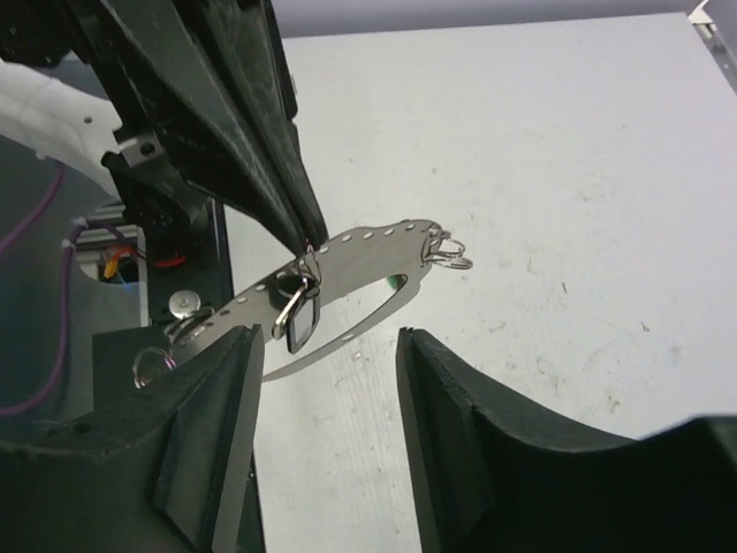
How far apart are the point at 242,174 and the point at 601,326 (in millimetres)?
481

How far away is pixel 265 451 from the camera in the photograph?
439mm

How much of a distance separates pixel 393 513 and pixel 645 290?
14.28 inches

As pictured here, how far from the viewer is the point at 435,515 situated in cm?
11.1

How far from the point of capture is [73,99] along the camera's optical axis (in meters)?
0.380

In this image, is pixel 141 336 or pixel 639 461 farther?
pixel 141 336

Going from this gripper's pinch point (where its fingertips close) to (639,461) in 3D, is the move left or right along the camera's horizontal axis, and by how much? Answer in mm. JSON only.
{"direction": "right", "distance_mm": 35}

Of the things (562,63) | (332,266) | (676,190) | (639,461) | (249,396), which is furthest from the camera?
(562,63)

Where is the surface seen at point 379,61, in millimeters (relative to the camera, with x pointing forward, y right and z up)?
(647, 13, 278)

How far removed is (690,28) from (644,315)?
1.602ft

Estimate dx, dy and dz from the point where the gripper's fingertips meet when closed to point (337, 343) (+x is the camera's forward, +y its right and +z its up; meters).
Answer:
(0.333, -0.018, -0.047)

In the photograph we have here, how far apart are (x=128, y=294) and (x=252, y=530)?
0.248m

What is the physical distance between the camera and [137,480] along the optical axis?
0.208 ft

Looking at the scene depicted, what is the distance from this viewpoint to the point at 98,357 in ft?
1.464

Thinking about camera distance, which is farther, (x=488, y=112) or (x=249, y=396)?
(x=488, y=112)

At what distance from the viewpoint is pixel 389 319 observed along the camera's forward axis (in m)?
0.506

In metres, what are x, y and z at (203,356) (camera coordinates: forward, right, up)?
(0.113, -0.038, -0.018)

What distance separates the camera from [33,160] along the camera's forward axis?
1.700ft

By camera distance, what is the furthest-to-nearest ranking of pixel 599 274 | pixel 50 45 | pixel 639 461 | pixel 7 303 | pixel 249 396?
1. pixel 599 274
2. pixel 7 303
3. pixel 50 45
4. pixel 249 396
5. pixel 639 461

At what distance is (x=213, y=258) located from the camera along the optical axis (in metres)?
0.497

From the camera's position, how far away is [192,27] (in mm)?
157

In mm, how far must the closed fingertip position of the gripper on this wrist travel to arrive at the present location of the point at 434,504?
56

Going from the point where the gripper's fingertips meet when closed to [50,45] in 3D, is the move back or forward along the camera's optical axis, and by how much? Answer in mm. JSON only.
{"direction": "forward", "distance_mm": 104}

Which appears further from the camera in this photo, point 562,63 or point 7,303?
point 562,63

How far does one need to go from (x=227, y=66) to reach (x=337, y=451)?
1.209 feet

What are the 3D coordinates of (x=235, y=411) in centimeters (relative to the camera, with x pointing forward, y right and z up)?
(12.4, -3.4, -3.4)

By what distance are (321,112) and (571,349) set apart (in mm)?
388
